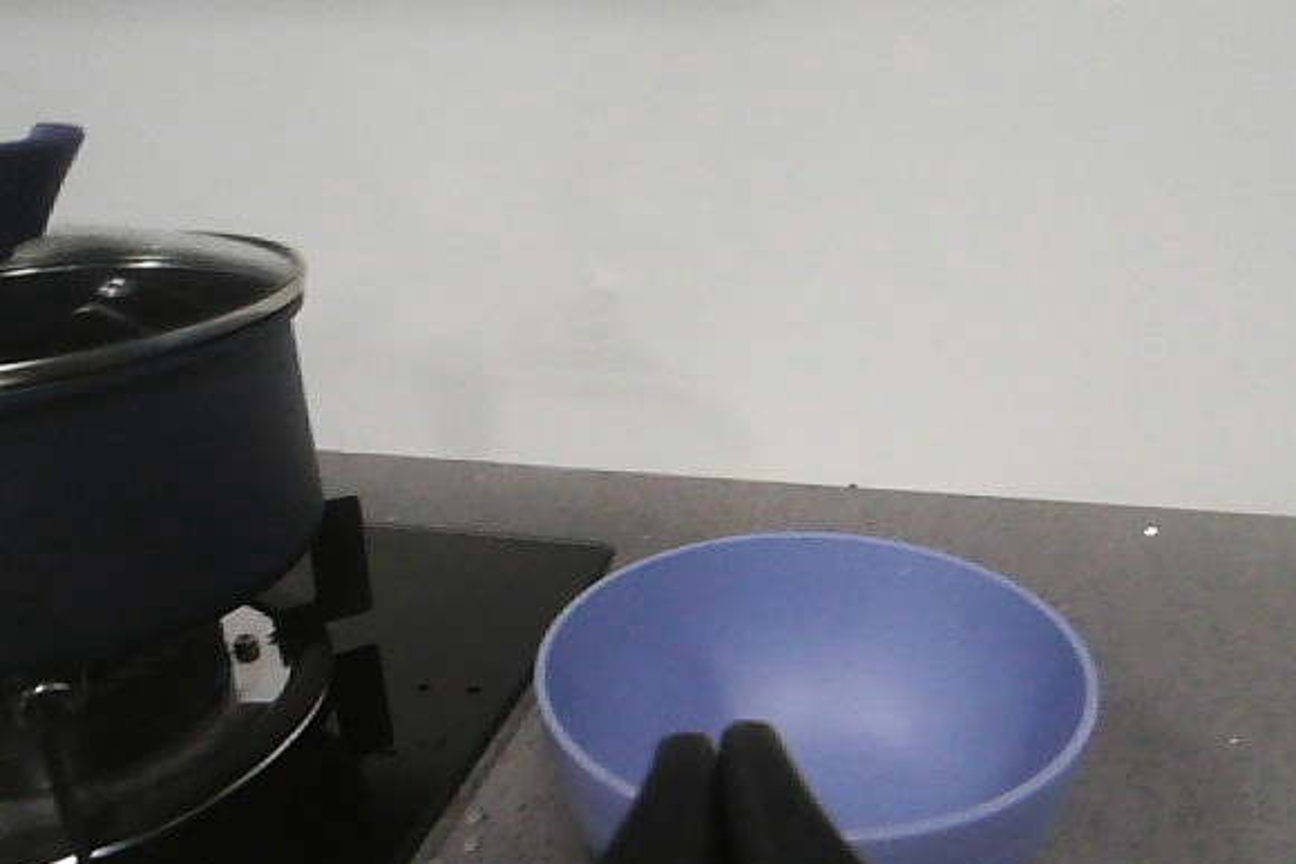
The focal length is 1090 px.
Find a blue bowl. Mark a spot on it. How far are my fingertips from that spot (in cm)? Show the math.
Where the fingertips would meet: pixel (730, 809), depth: about 11.7 cm
Blue bowl: pixel (821, 704), depth: about 36.1 cm
Forward = object depth - fingertip depth = 36.1 - 11.7 = 24.4 cm
Right of the fingertips: about 3.1 cm
Down from the fingertips: about 3.2 cm
Total distance = sqrt(forward^2 + right^2 + down^2) = sqrt(24.4^2 + 3.1^2 + 3.2^2) = 24.8 cm
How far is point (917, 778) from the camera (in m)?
0.338
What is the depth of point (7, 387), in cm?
26.8
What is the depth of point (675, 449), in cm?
62.3
